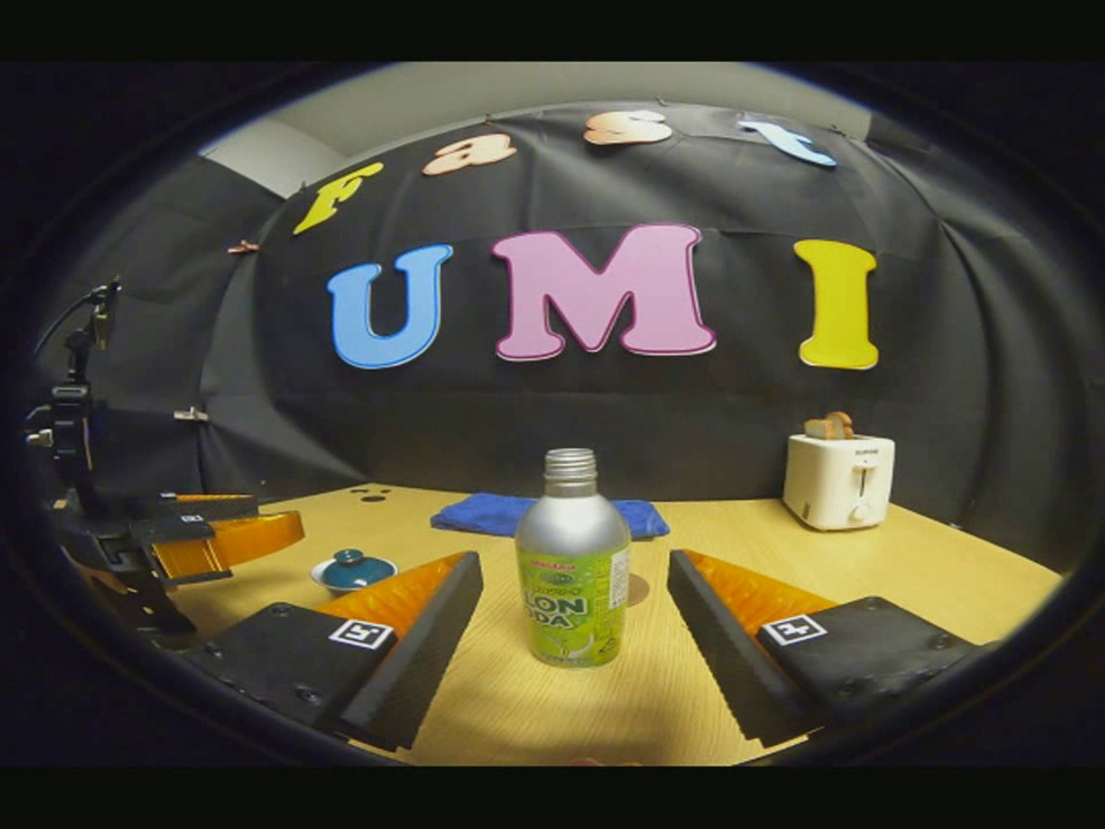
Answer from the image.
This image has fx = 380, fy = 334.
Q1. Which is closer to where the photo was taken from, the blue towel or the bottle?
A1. bottle

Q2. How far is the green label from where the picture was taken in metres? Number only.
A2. 0.196

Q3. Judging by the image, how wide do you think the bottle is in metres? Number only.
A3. 0.063

